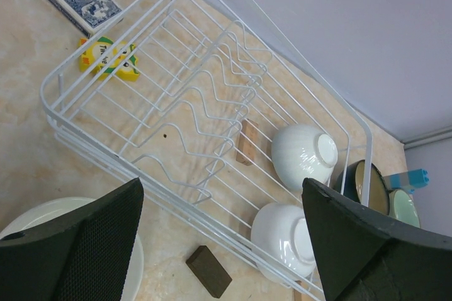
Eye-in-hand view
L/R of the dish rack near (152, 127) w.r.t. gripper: Left.
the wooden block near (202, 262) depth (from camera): 33 cm.
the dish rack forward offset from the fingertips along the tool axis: 18 cm.
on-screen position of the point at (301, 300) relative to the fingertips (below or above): Below.
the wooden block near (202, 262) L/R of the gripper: Left.
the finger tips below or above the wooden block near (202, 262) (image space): Above.
